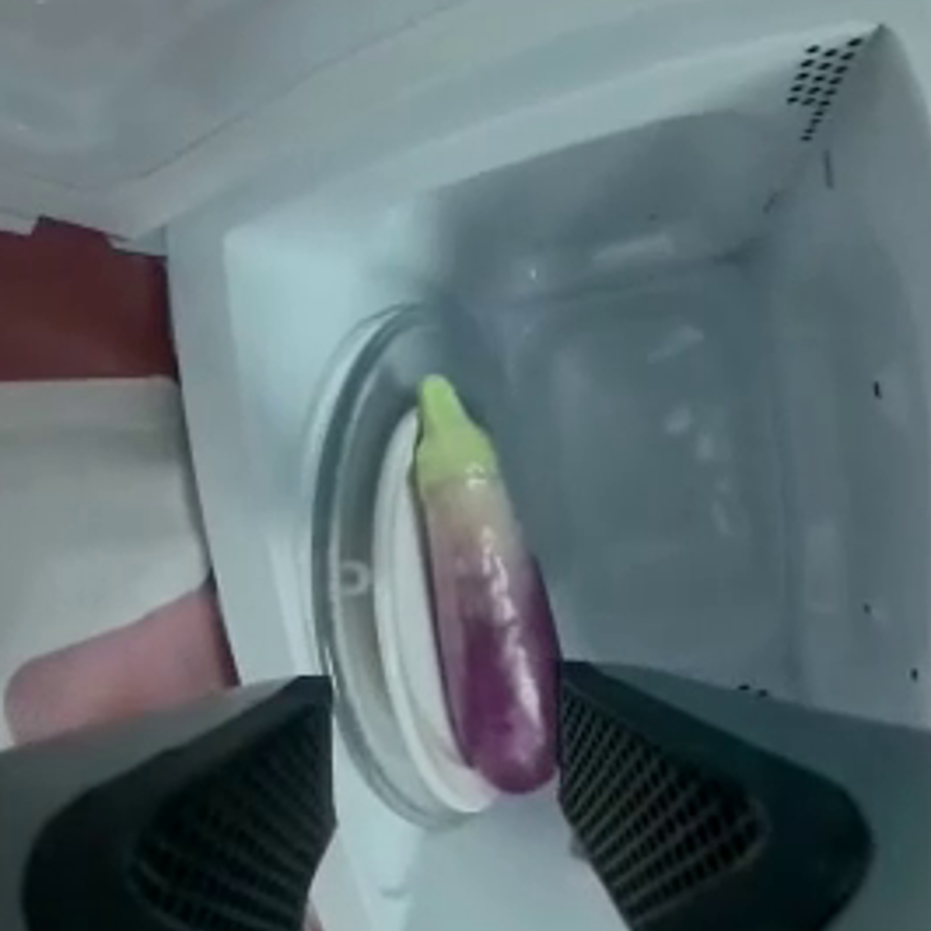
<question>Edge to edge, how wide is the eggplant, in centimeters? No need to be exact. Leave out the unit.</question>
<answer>4</answer>
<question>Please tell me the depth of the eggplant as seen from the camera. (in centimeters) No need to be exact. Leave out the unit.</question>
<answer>19</answer>
